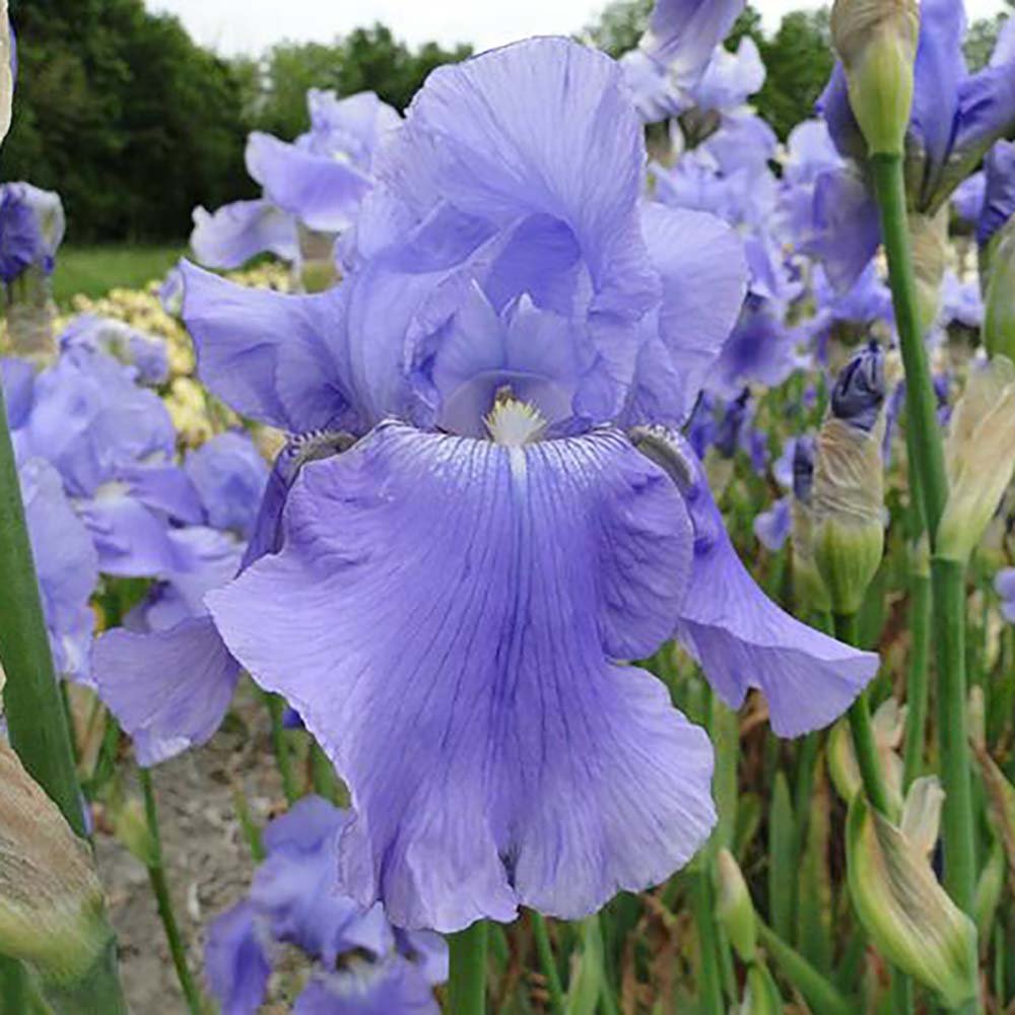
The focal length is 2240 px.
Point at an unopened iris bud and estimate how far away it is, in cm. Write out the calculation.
Position in the image: (851, 483)
Endpoints: (840, 611), (865, 349)
Apparent span = sqrt((865 - 840)^2 + (611 - 349)^2) = 263 px
True span: about 5.9 cm
Distance from the camera = focal length * true span / apparent span = 2240 * 5.9 / 263 = 50.3 cm
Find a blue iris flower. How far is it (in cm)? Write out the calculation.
Position in the image: (505, 508)
Endpoints: (487, 57), (512, 916)
Apparent span = sqrt((512 - 487)^2 + (916 - 57)^2) = 859 px
True span: about 13.5 cm
Distance from the camera = focal length * true span / apparent span = 2240 * 13.5 / 859 = 35.2 cm
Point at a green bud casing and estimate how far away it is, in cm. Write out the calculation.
Position in the image: (908, 907)
Endpoints: (850, 806), (965, 1001)
Apparent span = sqrt((965 - 850)^2 + (1001 - 806)^2) = 226 px
True span: about 4.6 cm
Distance from the camera = focal length * true span / apparent span = 2240 * 4.6 / 226 = 45.6 cm
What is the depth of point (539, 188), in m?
0.376
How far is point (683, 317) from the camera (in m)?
0.401
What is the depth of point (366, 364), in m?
0.382
